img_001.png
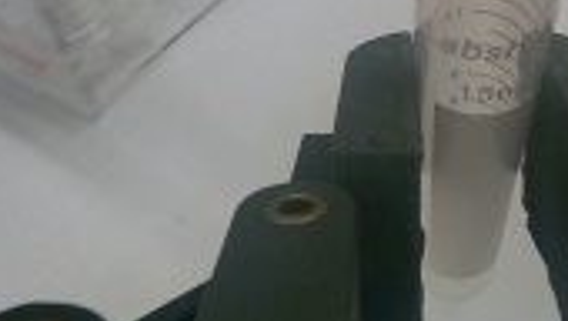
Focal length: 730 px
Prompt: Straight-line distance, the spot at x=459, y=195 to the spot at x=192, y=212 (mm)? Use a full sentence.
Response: The spot at x=459, y=195 and the spot at x=192, y=212 sit about 174 millimetres from each other.

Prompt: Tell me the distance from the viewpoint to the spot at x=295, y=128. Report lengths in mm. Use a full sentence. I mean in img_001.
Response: Along the camera's viewing axis, the spot at x=295, y=128 is 275 millimetres out.

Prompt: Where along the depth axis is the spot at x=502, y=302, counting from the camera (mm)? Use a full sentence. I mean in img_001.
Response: Measured from the camera, the spot at x=502, y=302 is 220 millimetres away.

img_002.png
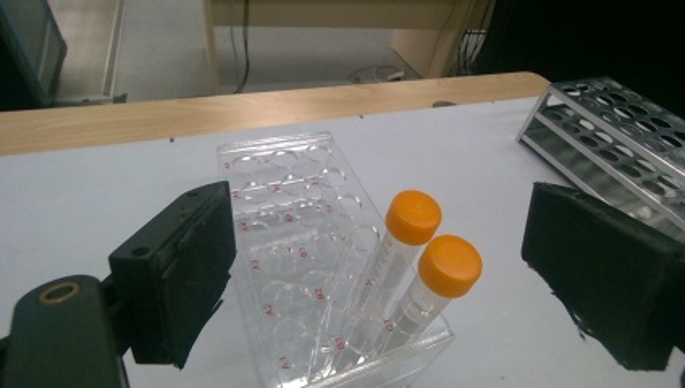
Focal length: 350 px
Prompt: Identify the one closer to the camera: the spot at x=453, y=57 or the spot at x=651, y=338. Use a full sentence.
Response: In the depth comparison of the spot at x=453, y=57 and the spot at x=651, y=338, the closer one is the spot at x=651, y=338.

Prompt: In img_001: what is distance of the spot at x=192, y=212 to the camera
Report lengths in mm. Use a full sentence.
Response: Looking through the camera, the spot at x=192, y=212 is about 259 millimetres away.

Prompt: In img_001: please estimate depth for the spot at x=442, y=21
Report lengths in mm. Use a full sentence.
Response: The z-distance from the camera to the spot at x=442, y=21 is 71 millimetres.

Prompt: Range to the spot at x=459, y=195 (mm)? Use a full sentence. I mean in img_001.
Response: Judging by eye, the spot at x=459, y=195 is 94 millimetres from the camera.

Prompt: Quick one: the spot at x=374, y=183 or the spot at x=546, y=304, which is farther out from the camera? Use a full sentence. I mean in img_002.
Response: For the spot at x=546, y=304 versus the spot at x=374, y=183, the deeper object is the spot at x=374, y=183.

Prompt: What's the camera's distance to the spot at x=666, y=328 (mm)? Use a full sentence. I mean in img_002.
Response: The camera is separated from the spot at x=666, y=328 by 66 millimetres.

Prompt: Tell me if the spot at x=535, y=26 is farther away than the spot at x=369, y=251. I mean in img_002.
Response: Yes.

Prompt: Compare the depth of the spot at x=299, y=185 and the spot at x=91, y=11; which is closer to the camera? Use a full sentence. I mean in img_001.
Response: Of the spot at x=299, y=185 and the spot at x=91, y=11, the camera is closer to the spot at x=299, y=185.

